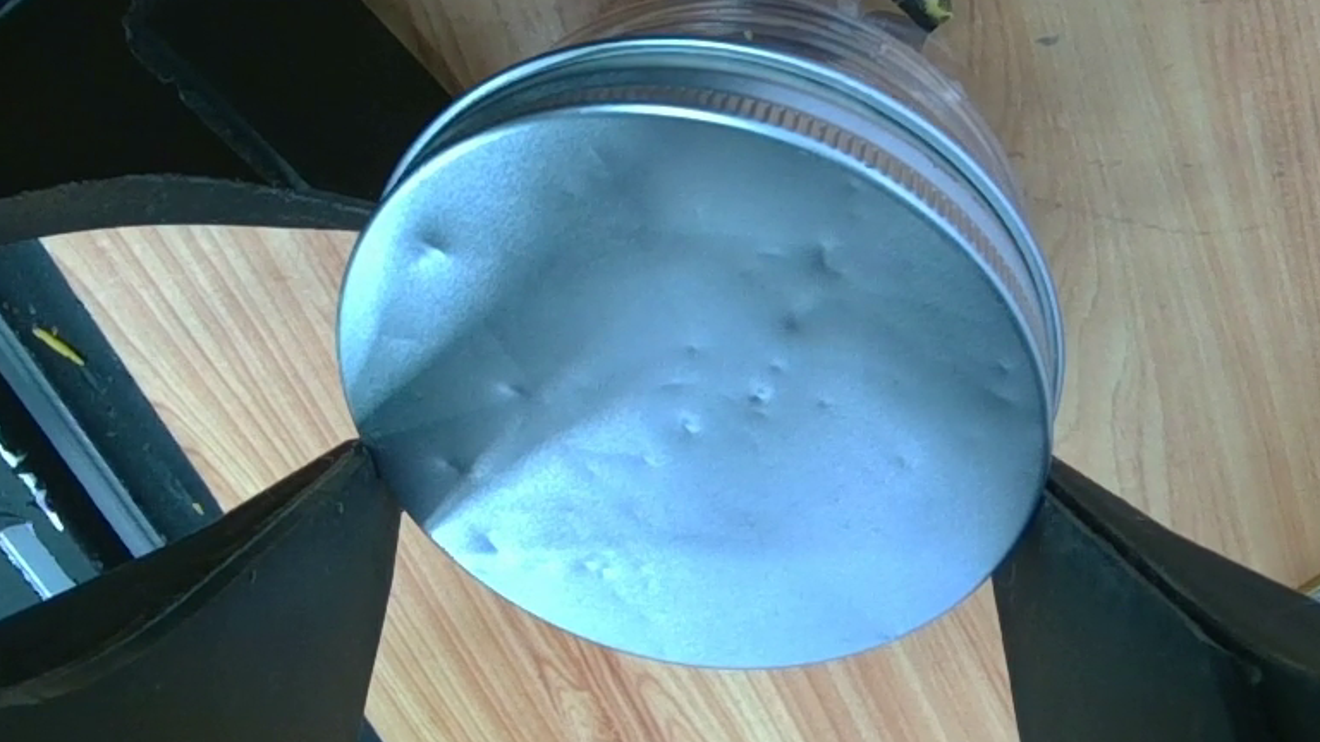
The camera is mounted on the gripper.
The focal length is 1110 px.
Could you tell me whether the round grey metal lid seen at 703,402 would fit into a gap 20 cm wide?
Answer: Yep.
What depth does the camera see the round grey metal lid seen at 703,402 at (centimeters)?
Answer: 12 cm.
